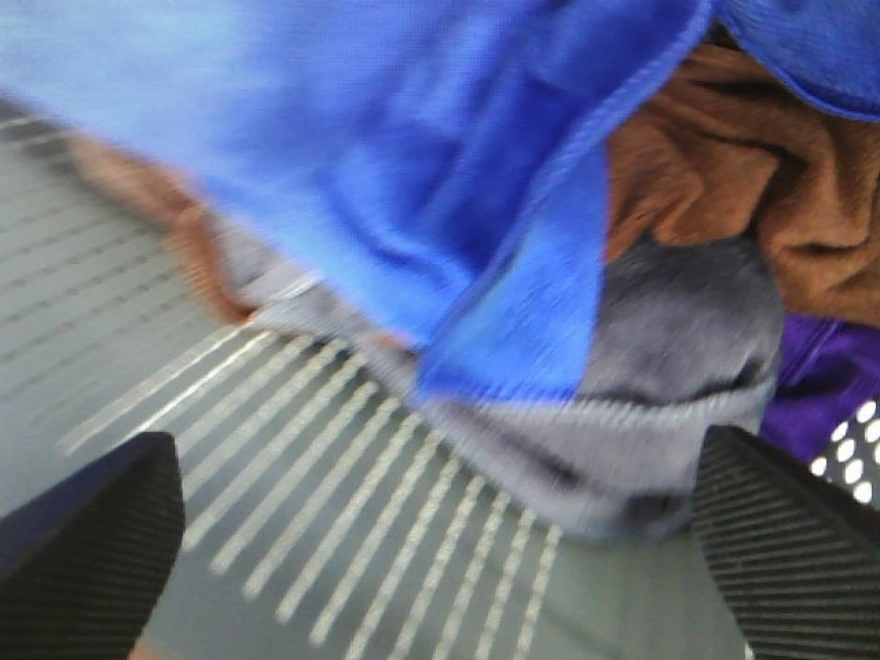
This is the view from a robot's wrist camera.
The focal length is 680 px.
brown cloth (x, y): (x=715, y=180)
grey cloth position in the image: (x=660, y=358)
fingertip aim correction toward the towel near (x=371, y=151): left by 1.7 centimetres; up by 4.3 centimetres
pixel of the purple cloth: (x=825, y=373)
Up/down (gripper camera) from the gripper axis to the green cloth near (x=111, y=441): not found
